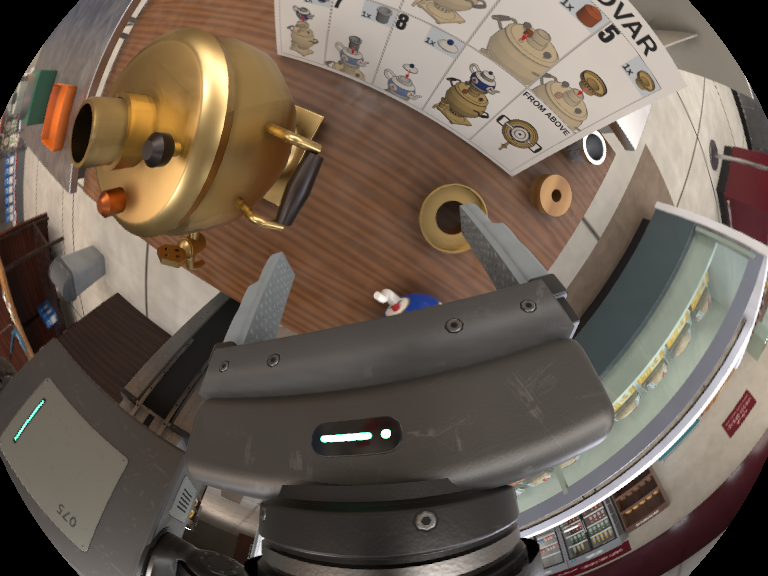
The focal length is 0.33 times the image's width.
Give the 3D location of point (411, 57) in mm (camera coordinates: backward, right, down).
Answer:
(-210, 33, -273)

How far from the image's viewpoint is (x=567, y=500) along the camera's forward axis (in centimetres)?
67.1

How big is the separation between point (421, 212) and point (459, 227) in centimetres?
7.6

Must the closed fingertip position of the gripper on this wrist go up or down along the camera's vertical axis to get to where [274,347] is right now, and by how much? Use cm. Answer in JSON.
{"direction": "down", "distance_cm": 4.6}

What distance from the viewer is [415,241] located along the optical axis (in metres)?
0.39

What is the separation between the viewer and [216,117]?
10.6 cm

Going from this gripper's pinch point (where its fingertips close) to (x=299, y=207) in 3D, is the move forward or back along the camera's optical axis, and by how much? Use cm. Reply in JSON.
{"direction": "forward", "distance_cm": 2.0}

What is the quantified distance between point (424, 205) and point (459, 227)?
0.250ft

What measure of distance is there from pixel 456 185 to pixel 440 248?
9.1 centimetres

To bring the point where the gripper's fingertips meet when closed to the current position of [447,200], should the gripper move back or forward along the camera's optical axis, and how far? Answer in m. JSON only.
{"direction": "forward", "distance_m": 0.177}

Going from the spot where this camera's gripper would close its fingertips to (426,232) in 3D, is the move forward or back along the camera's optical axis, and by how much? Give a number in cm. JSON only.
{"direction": "forward", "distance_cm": 19.7}

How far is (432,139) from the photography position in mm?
320

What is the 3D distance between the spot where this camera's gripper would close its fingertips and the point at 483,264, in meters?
0.07

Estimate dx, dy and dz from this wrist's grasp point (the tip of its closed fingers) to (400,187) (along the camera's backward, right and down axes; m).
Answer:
(-0.203, 0.032, -0.120)

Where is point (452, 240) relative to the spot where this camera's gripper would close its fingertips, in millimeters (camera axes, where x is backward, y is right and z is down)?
(-201, 107, -40)

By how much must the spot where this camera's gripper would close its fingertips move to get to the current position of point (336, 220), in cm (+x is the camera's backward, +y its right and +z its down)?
(-22.4, -6.5, -7.5)

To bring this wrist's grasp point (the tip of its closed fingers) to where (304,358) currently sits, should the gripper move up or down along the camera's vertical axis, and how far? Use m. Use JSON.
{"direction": "down", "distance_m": 0.047}

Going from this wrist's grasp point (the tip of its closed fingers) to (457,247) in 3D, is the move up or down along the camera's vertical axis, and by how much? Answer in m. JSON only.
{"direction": "up", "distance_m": 0.031}

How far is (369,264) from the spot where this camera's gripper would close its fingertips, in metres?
0.26

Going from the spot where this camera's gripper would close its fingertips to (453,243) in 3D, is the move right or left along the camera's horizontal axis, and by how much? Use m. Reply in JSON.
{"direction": "right", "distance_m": 0.108}
